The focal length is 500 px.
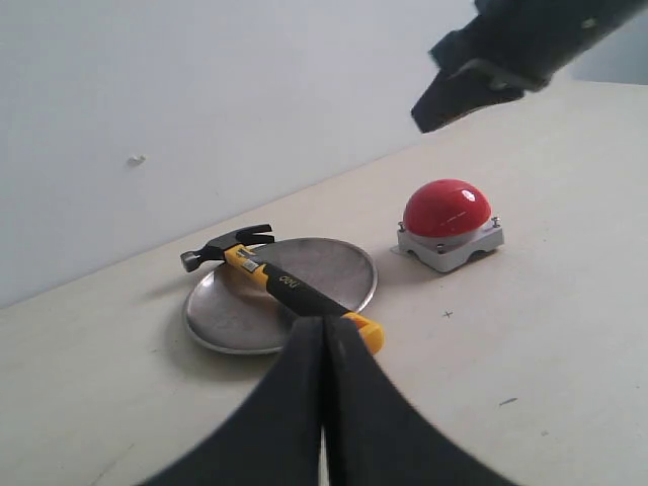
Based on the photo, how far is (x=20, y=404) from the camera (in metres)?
0.452

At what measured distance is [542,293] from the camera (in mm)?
457

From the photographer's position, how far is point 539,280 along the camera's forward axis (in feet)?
1.554

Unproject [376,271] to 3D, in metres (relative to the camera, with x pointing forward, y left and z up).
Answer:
(0.511, -0.056, -0.053)

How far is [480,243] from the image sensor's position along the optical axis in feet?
1.688

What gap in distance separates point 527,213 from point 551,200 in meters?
0.041

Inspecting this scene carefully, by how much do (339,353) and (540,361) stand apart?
0.341 metres

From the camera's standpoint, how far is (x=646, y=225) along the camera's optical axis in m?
0.526

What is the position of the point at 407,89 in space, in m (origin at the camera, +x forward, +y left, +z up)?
(0.849, -0.145, 0.223)

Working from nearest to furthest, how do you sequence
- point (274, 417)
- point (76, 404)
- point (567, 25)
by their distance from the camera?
point (274, 417) → point (567, 25) → point (76, 404)

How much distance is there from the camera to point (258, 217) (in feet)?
2.393

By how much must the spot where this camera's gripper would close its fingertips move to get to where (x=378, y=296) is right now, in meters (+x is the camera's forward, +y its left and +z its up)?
(0.379, -0.055, -0.044)

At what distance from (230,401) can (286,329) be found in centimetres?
8.6

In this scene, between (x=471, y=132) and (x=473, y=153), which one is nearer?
(x=473, y=153)

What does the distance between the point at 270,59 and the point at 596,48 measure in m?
0.776

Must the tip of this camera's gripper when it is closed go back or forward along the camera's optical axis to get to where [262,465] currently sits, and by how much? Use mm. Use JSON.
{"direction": "back", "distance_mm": 58}

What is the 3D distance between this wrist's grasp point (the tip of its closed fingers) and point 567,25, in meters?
0.263

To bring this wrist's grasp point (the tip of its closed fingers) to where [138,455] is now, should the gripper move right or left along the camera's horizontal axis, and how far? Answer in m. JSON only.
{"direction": "left", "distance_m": 0.138}

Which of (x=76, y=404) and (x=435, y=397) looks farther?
(x=76, y=404)

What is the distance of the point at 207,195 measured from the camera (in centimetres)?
72.0

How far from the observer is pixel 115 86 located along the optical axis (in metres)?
0.611

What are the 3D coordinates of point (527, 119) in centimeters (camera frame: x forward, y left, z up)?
(89.8, -36.7, 18.0)

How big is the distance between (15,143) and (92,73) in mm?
118

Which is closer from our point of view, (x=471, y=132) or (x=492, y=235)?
(x=492, y=235)

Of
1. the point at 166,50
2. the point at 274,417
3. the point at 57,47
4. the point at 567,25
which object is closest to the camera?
the point at 274,417

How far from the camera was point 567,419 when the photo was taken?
0.334 m

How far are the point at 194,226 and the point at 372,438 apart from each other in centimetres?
68.4
